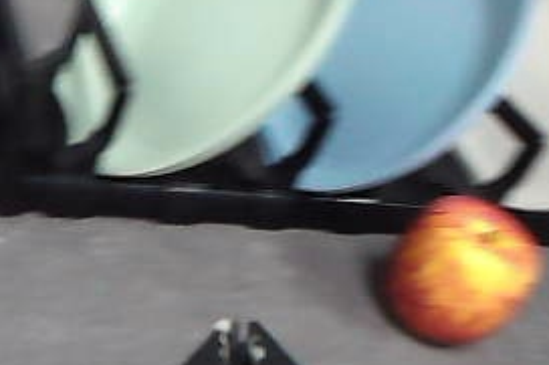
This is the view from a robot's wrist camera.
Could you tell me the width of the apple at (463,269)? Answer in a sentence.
The apple at (463,269) is approximately 6.5 cm in width.

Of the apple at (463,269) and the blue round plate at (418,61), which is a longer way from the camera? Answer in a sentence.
In terms of distance to the camera, between the apple at (463,269) and the blue round plate at (418,61) the larger belongs to the blue round plate.

